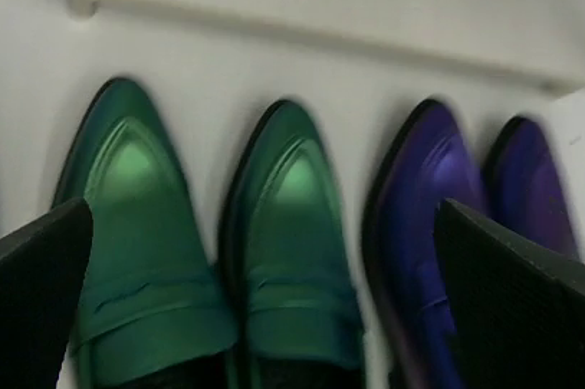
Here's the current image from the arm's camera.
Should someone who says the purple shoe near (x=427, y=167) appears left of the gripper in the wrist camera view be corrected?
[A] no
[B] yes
B
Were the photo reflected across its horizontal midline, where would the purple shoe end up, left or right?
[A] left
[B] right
B
